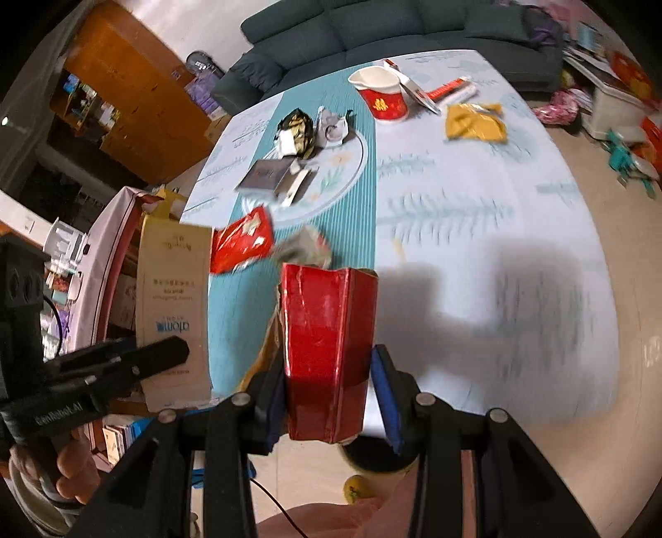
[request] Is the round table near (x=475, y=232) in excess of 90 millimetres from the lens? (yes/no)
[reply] yes
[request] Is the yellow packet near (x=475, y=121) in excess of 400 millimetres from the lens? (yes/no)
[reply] no
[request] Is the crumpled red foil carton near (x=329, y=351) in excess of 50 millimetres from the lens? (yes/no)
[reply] yes
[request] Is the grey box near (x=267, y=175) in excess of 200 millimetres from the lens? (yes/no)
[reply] yes
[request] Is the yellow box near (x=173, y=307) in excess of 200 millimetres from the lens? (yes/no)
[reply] no
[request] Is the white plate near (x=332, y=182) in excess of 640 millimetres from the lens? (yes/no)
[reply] no
